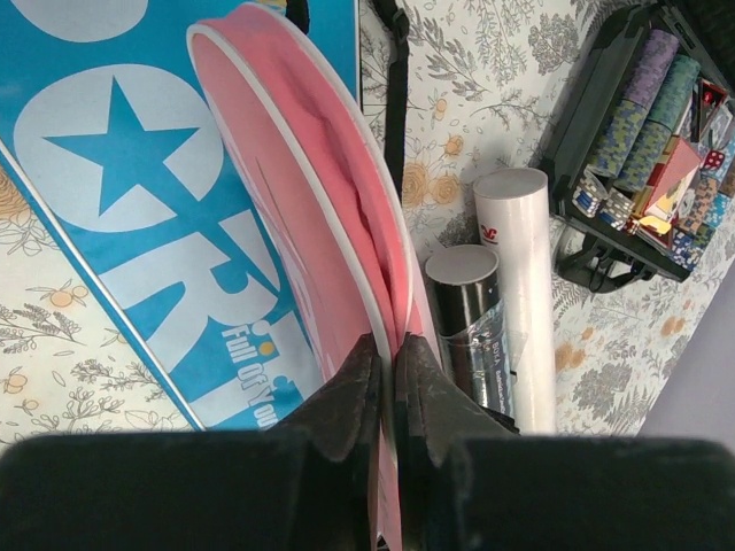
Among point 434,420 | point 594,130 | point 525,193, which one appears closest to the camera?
point 434,420

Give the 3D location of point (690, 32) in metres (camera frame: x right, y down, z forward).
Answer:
(0.312, -0.235, 0.453)

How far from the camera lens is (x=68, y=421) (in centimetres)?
35.2

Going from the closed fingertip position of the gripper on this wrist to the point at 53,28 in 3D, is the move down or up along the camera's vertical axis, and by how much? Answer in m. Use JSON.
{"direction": "up", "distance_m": 0.143}

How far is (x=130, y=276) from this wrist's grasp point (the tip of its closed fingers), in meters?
0.23

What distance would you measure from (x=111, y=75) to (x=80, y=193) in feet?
0.22

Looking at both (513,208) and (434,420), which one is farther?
(513,208)

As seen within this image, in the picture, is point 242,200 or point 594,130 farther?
point 594,130

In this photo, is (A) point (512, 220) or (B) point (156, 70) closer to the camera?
(B) point (156, 70)

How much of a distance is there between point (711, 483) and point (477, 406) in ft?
0.19

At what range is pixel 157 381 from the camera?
357 millimetres

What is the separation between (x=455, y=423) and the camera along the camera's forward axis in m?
0.08

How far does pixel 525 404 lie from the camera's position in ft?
1.78

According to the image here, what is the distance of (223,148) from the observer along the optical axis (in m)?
0.31

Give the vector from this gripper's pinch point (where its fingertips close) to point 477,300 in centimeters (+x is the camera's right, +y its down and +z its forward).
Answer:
(8.8, 0.1, 27.8)

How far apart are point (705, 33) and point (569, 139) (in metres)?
0.18

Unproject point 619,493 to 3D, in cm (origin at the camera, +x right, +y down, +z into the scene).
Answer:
(1.6, 1.4, 2.9)

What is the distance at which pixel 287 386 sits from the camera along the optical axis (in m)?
0.40

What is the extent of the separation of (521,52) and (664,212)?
0.24 meters

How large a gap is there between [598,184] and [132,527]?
1.712 feet

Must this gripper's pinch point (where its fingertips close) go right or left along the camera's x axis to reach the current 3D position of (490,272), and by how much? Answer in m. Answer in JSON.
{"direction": "right", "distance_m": 0.098}

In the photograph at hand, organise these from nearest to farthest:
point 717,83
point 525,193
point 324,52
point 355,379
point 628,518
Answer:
1. point 628,518
2. point 355,379
3. point 324,52
4. point 525,193
5. point 717,83

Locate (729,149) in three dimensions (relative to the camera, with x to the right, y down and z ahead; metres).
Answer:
(0.433, -0.151, 0.556)

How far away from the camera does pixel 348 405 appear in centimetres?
8.7

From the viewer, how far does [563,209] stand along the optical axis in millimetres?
462

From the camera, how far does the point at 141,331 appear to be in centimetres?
33.5

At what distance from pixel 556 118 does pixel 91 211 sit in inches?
16.42
